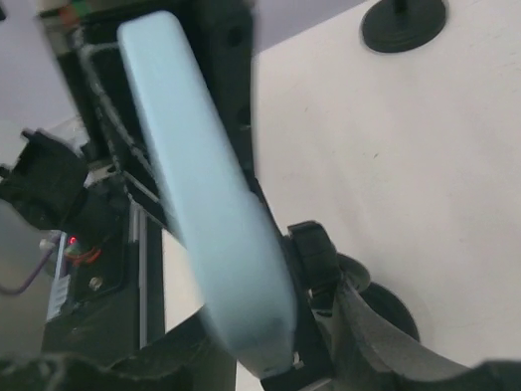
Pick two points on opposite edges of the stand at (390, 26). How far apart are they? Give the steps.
Actual span ~ 10.7 cm
Endpoints: (362, 26), (443, 26)
Span in pixels = 443 - 362 = 81 px
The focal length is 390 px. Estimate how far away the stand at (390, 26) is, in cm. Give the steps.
Distance from the camera = focal length * actual span / span in pixels = 390 * 10.7 / 81 = 51.5 cm
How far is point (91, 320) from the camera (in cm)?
44.2
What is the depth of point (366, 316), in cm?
10.5
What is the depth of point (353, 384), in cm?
9.3
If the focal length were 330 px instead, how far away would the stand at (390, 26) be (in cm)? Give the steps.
Distance from the camera = focal length * actual span / span in pixels = 330 * 10.7 / 81 = 43.6 cm
